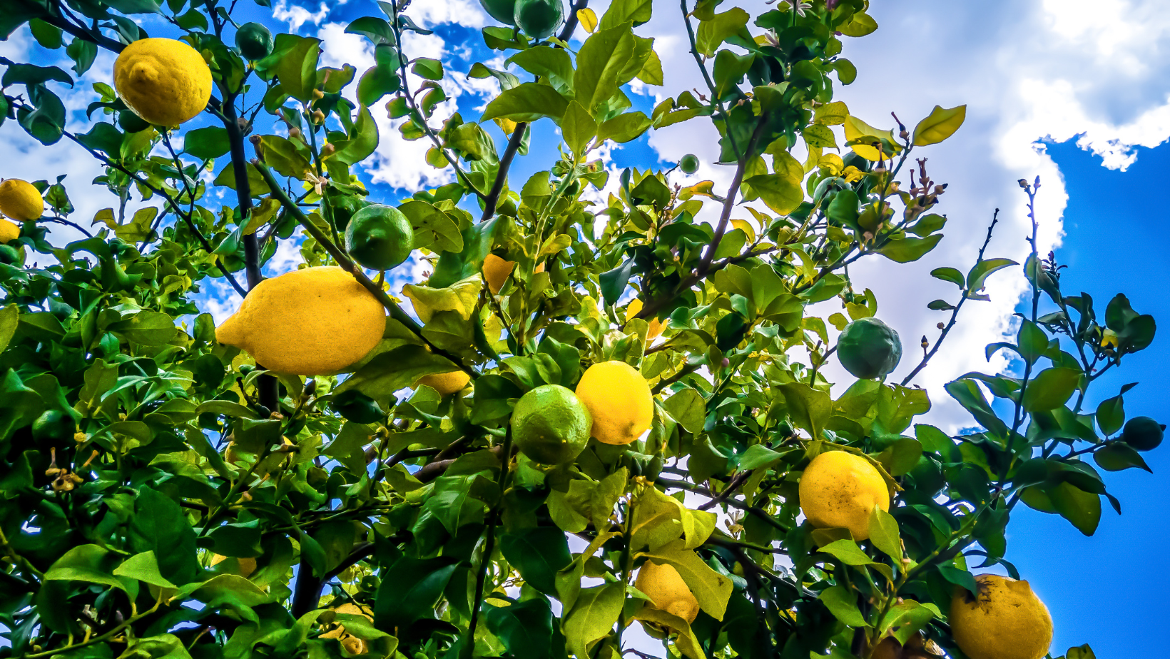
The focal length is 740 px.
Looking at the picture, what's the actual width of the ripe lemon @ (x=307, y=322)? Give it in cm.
About 7.0 centimeters.
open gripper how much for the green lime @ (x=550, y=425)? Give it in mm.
47 millimeters wide.
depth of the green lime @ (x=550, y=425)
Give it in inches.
Somewhere near 16.9 inches.
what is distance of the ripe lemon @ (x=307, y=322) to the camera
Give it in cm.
Close to 47.9 centimeters.
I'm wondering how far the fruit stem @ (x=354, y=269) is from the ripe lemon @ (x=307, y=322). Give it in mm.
It's about 49 millimeters.
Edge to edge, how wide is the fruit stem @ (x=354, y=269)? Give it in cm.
I'd put it at 0.5 centimeters.
